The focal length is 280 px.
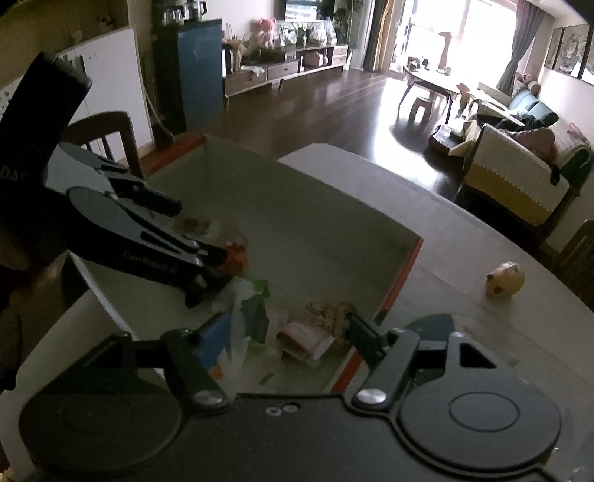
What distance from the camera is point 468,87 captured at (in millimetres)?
2733

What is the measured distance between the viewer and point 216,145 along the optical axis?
317mm

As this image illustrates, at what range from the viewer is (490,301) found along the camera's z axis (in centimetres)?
31.7

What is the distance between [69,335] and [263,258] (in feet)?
0.890

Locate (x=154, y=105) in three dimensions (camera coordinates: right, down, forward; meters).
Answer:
(-1.127, -1.240, 1.843)

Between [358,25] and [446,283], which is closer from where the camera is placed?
[446,283]

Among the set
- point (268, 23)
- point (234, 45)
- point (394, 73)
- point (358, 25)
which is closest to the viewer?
point (234, 45)

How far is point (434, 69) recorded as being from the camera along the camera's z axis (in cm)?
286.4

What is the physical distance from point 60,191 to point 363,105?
312.3 cm

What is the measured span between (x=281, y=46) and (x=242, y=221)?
10.012 feet

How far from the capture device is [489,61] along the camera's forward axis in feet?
8.287

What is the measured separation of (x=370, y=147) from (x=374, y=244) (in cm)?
206.4

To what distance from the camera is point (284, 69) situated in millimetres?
2463

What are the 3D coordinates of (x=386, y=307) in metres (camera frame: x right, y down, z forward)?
(0.069, 0.038, 0.190)

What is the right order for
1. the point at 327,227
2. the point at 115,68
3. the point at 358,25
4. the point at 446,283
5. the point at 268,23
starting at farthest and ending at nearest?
1. the point at 358,25
2. the point at 268,23
3. the point at 115,68
4. the point at 446,283
5. the point at 327,227

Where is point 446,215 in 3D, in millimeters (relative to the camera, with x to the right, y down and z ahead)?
(265, -69, 419)

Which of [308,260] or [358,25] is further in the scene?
[358,25]

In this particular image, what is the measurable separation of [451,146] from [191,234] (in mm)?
2408

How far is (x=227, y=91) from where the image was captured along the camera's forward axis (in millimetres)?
2069

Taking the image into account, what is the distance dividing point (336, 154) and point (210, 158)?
0.872 ft

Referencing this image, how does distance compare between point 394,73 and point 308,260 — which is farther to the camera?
point 394,73

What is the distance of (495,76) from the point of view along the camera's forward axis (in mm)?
2635

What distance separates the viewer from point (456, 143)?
6.620 ft
